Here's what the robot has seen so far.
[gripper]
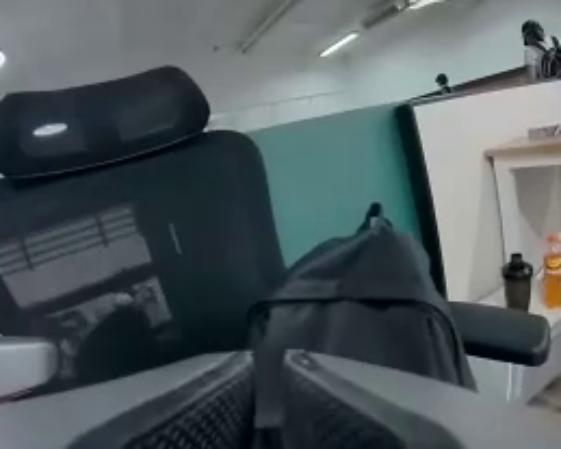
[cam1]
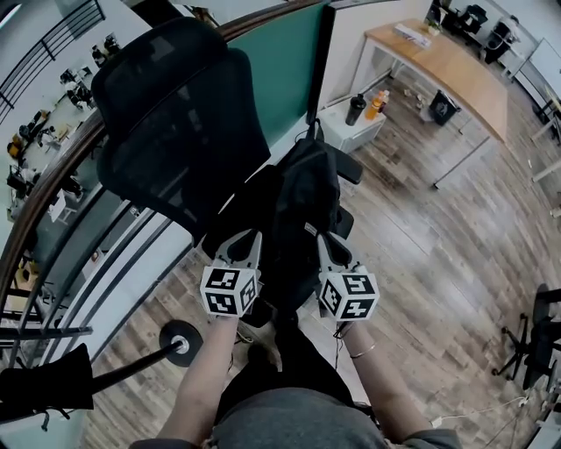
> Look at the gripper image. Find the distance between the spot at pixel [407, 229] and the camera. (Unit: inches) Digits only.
37.5
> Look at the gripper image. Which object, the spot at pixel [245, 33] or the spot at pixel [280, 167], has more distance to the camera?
spot at pixel [245, 33]
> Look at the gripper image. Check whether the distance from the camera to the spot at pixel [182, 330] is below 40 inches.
yes
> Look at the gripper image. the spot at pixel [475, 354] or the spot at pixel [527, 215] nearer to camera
spot at pixel [475, 354]
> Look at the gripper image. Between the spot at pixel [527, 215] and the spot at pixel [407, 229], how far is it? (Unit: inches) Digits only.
24.9
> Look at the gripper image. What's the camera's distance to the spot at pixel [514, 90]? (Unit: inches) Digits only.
45.7
